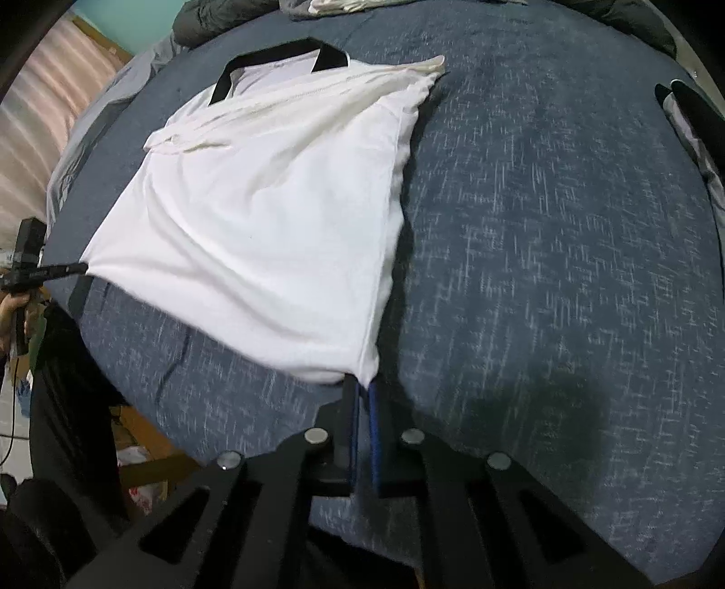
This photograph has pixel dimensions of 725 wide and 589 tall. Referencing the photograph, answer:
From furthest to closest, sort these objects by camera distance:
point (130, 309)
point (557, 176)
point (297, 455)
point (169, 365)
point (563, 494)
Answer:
point (130, 309)
point (169, 365)
point (557, 176)
point (563, 494)
point (297, 455)

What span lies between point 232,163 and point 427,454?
0.30 metres

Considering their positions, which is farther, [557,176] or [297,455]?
[557,176]

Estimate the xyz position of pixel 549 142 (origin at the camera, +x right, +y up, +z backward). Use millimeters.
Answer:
(165, 149, -173)

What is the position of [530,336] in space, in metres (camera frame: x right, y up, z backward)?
(0.098, -0.015, -0.143)

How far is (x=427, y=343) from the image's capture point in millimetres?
158

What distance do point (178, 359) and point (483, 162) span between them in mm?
300

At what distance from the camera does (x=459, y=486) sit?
0.197 ft

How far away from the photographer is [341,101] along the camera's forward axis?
214 mm

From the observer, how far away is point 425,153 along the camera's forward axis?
197 mm

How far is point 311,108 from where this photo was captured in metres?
0.23

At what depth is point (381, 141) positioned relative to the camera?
7.74 inches

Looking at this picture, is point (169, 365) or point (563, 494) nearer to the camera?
point (563, 494)

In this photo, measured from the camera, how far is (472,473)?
6.5 centimetres

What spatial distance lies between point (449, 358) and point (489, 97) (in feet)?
0.86

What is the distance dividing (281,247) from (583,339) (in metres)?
0.21

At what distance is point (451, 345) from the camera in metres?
0.15
